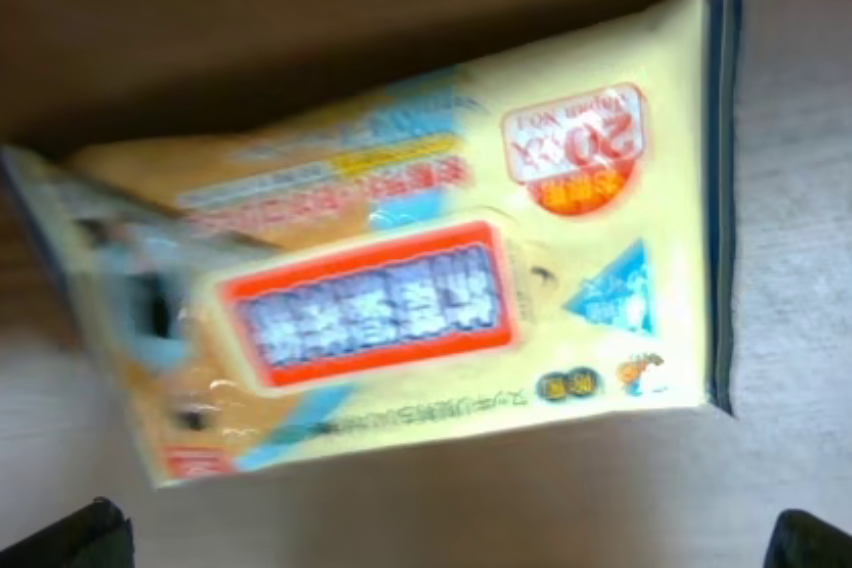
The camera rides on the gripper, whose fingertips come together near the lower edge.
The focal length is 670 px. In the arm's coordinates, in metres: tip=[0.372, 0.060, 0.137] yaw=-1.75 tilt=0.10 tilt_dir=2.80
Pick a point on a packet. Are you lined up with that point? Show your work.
Packet: at (413, 268)
Going straight down, the gripper lands at: (454, 228)
Error right in the picture ~ -0.012 m
Error up in the picture ~ -0.013 m
Picture right, in the arm's axes = (cos(yaw), sin(yaw)) = (cos(-1.75), sin(-1.75)) = (-0.178, -0.984)
Picture up, in the arm's axes = (-sin(yaw), cos(yaw)) = (0.984, -0.178)
Move = error right * picture right + error up * picture up = -0.012 * (-0.178, -0.984) + (-0.013) * (0.984, -0.178) = (-0.011, 0.014) m
Target = tip + move = (0.372, 0.060) + (-0.011, 0.014) = (0.361, 0.074) m
Length of the move = sqrt((-0.011)**2 + 0.014**2) = 0.018 m
Lined up (within 0.02 m)? 0.018 < 0.02, so yes
